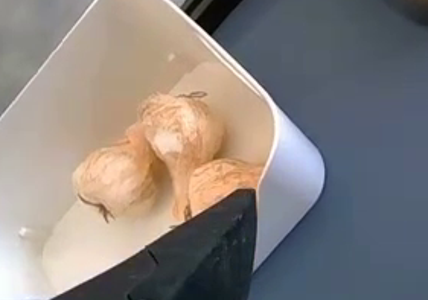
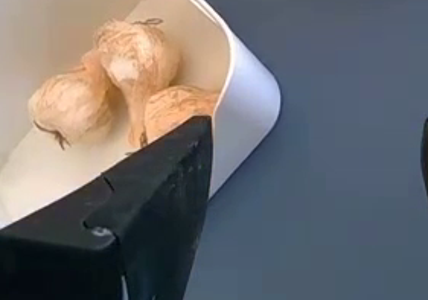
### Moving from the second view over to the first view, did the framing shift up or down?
up

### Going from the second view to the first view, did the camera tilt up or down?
up

